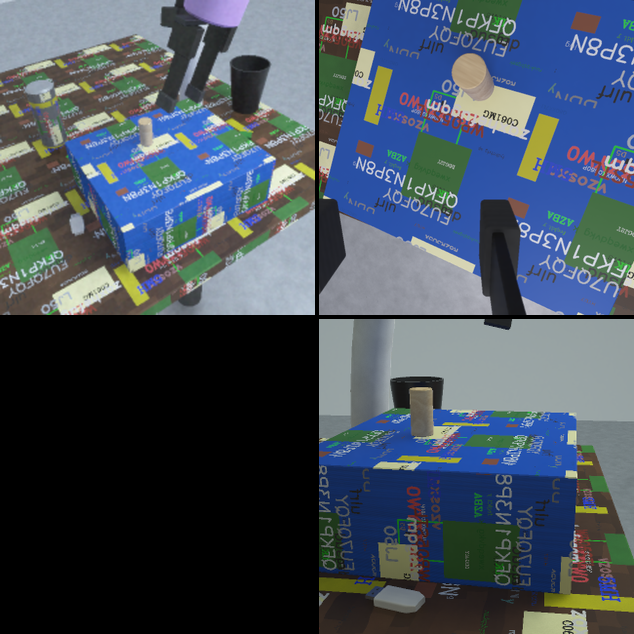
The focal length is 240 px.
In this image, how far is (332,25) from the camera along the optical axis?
1.005ft

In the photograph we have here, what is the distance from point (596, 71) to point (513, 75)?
0.056m

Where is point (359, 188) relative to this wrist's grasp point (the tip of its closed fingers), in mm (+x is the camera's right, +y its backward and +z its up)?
(-82, -123, -1)

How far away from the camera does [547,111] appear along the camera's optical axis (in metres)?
0.177

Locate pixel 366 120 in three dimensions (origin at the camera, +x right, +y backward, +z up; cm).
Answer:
(-9.7, -20.4, 3.3)

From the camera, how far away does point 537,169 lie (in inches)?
7.11

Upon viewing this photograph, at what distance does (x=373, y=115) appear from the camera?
20.3 cm

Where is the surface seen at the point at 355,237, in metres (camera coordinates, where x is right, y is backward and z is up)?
(-0.614, -1.174, -0.407)

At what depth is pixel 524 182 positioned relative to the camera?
183 millimetres

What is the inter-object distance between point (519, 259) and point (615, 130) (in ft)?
0.385

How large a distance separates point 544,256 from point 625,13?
0.178m

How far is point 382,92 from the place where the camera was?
20.0 cm

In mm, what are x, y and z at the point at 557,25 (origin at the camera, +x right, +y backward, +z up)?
(57, -172, 93)

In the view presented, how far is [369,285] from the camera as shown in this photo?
117.5 centimetres

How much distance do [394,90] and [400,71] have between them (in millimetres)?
16

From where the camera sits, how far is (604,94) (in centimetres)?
17.0

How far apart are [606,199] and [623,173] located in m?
0.021

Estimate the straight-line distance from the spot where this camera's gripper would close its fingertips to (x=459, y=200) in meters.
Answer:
0.107

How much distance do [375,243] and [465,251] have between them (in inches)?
44.82

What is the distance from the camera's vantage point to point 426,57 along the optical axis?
0.191 metres
